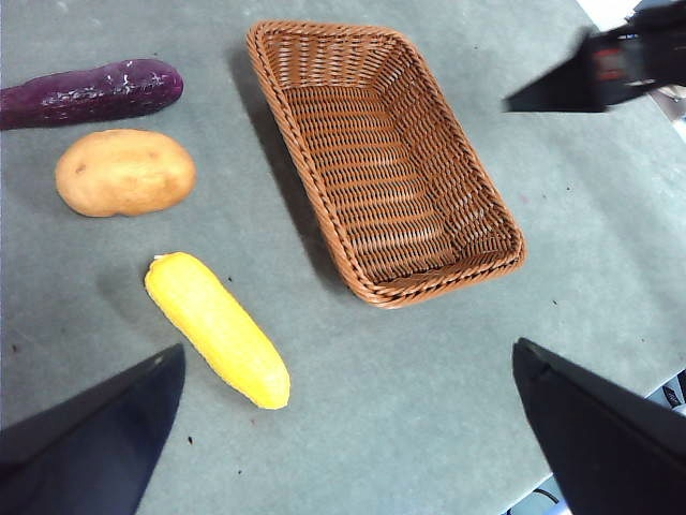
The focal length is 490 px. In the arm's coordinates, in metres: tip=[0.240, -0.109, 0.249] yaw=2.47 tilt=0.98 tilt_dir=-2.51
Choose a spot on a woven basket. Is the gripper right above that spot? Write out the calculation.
Woven basket: at (429, 293)
Where the gripper would land: (217, 484)
Gap right in the picture ≈ 0.134 m
Gap up in the picture ≈ 0.135 m
Picture right, in the arm's axes = (cos(yaw), sin(yaw)) = (cos(2.47), sin(2.47)) = (-0.783, 0.622)
Picture up, in the arm's axes = (-sin(yaw), cos(yaw)) = (-0.622, -0.783)
Move = gap right · picture right + gap up · picture up = 0.134 · (-0.783, 0.622) + 0.135 · (-0.622, -0.783) = (-0.189, -0.022) m
New position = tip + move = (0.240, -0.109) + (-0.189, -0.022) = (0.051, -0.131) m
Distance to move = √((-0.189)² + (-0.022)²) = 0.190 m
Lined up (within 0.02 m)? 0.190 ≥ 0.02, so no
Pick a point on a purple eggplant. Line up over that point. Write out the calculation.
Purple eggplant: at (91, 90)
Where the gripper would land: (217, 484)
Gap right in the picture ≈ -0.143 m
Gap up in the picture ≈ 0.271 m
Picture right, in the arm's axes = (cos(yaw), sin(yaw)) = (cos(2.47), sin(2.47)) = (-0.783, 0.622)
Picture up, in the arm's axes = (-sin(yaw), cos(yaw)) = (-0.622, -0.783)
Move = gap right · picture right + gap up · picture up = -0.143 · (-0.783, 0.622) + 0.271 · (-0.622, -0.783) = (-0.057, -0.301) m
New position = tip + move = (0.240, -0.109) + (-0.057, -0.301) = (0.183, -0.410) m
Distance to move = √((-0.057)² + (-0.301)²) = 0.306 m
Lined up already (within 0.02 m)? 0.306 ≥ 0.02, so no
